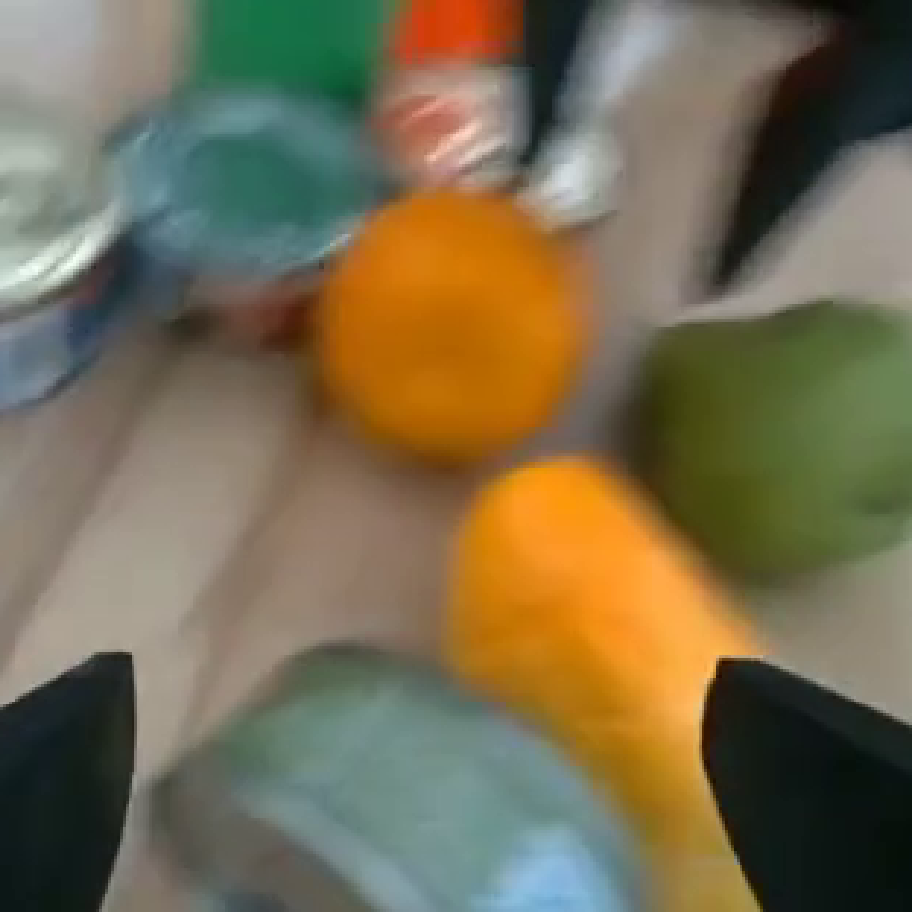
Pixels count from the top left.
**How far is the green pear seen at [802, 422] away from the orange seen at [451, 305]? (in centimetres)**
9.0 centimetres

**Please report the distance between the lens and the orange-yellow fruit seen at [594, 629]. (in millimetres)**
201 millimetres

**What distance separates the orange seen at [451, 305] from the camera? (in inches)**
9.1 inches

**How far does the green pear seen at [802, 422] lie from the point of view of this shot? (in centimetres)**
23.0 centimetres

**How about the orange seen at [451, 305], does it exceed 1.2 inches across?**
yes

